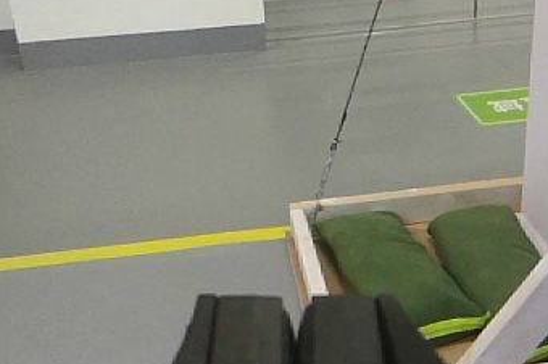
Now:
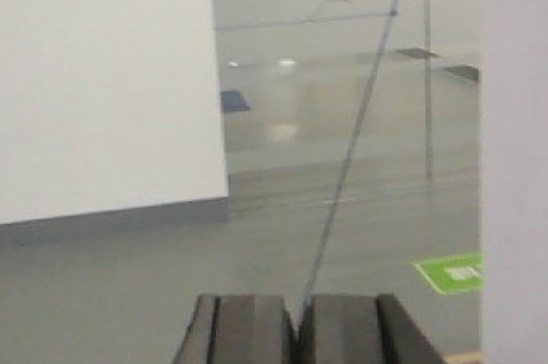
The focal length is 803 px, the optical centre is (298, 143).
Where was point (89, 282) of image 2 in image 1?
[126, 101]
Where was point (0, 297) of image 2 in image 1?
[39, 111]
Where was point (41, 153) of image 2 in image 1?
out of view
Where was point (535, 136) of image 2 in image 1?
out of view
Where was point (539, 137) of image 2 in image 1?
out of view
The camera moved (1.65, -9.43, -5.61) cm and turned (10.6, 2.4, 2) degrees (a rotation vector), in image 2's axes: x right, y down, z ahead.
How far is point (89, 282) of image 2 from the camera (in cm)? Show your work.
In image 1: (126, 101)
Lens distortion: small
Corrected for the turn = (126, 101) rotated by (-10.6, -2.4, -2) degrees = (90, 257)
Shift in y = 257 − 282 = -25 px
Pixels from centre = 257 − 143 = 114 px
Depth = (focal length × move down − pixels from centre × move ahead) / shift = (803 × (-9.43) − 114 × (-5.61)) / (-25) = (-7572.29 − (-639.54)) / (-25) = -6932.75 / (-25) = 277.3 cm
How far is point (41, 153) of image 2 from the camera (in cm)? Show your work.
In image 1: out of view, so can't triangulate
Depth by eye ≈ 314.5 cm
